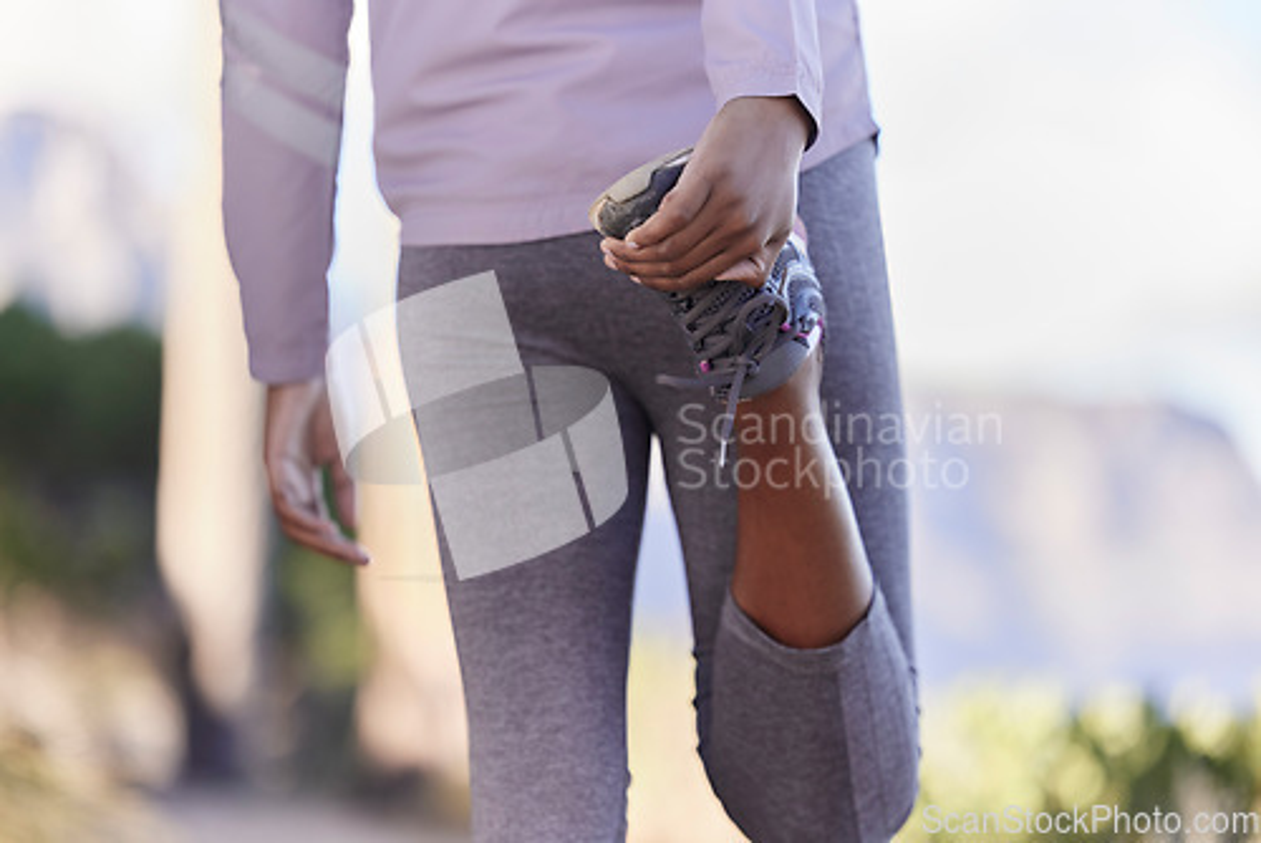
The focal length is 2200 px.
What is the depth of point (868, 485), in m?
1.78
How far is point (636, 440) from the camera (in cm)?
176.9
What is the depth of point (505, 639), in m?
1.74
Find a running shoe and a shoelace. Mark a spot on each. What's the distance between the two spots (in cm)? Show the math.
Running shoe: pixel (727, 309), depth ~ 153.4 cm
Shoelace: pixel (727, 341), depth ~ 155.5 cm
Difference across the image ~ 2.2 cm
Depth difference = 155.5 - 153.4 = 2.1 cm
Distance = sqrt(difference across the image**2 + depth difference**2) = sqrt(2.2**2 + 2.1**2) = 3.0 cm
